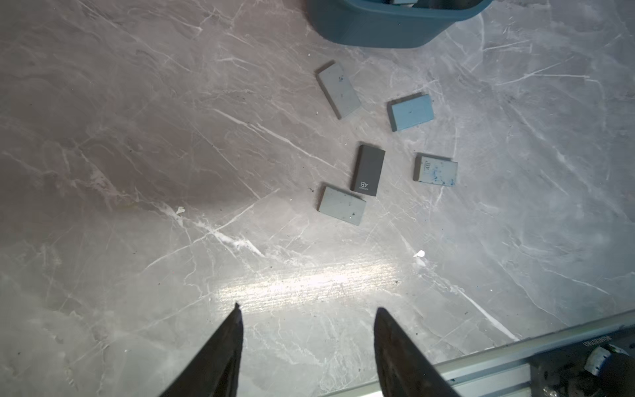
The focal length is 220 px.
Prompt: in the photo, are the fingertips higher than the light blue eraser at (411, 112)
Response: no

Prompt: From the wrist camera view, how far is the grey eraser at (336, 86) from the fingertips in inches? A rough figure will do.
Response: 7 in

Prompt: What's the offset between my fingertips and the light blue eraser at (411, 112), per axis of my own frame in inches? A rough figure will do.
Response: 4 in right; 2 in up; 7 in forward

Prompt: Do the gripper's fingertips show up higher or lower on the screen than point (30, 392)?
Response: higher

